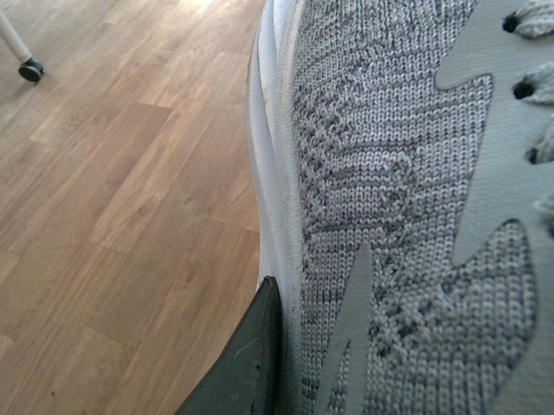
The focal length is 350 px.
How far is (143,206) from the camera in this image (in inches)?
25.19

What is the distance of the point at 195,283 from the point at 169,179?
224 mm

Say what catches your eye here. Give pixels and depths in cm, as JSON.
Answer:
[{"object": "held sneaker", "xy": [399, 215], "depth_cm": 6.9}, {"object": "wooden floor", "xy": [112, 215], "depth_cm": 64.4}]

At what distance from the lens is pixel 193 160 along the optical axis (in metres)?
0.671

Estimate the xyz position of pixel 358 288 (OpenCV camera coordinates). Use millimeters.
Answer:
(17, 16, 70)

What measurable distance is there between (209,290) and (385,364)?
1.609ft

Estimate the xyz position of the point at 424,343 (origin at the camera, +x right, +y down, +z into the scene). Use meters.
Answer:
(0.027, 0.024, 0.061)

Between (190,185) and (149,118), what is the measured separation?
22.7 cm

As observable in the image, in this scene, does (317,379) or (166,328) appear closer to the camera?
(317,379)

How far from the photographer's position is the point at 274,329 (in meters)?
0.076

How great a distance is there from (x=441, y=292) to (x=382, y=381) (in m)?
0.020

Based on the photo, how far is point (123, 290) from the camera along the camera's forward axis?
0.561m

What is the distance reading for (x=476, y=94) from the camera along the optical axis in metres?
0.068

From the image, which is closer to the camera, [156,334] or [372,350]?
[372,350]

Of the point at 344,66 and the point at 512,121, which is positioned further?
the point at 344,66

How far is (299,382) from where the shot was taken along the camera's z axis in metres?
0.073

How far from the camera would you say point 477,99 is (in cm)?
6.8

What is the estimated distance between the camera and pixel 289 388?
0.075m
